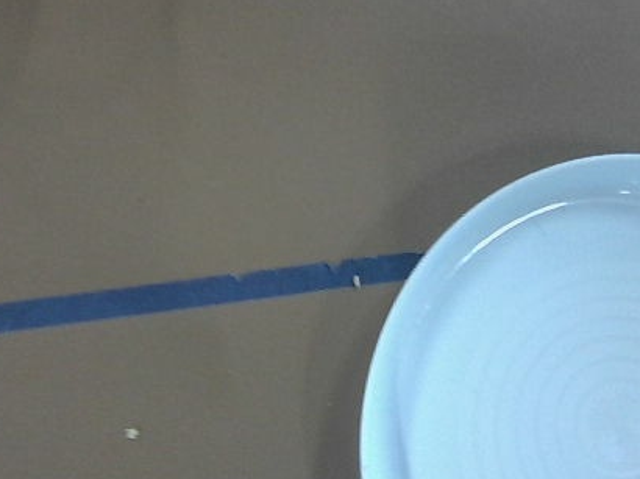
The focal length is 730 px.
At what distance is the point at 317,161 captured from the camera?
0.253m

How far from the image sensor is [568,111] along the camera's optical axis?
0.264 m

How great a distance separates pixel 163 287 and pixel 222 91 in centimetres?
7.1

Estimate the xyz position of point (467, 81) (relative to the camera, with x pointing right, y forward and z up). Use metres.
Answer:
(0.054, 0.261, 0.057)

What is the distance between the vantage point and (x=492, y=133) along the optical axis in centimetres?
26.0

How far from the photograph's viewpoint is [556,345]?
0.250 m

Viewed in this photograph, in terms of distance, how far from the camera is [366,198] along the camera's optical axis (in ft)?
0.832

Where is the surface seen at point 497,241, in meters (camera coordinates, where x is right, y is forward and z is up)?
(0.061, 0.248, 0.000)

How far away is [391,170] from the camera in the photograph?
0.838ft

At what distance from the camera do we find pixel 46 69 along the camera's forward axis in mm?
246

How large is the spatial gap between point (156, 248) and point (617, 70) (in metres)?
0.180

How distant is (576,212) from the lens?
25.1 centimetres

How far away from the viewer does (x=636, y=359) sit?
252 mm

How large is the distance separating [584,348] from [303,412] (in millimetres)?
98

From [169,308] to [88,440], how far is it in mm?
49

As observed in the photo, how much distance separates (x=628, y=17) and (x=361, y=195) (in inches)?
4.89

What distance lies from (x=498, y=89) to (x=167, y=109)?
119 millimetres

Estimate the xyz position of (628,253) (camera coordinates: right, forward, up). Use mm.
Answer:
(108, 253, -5)
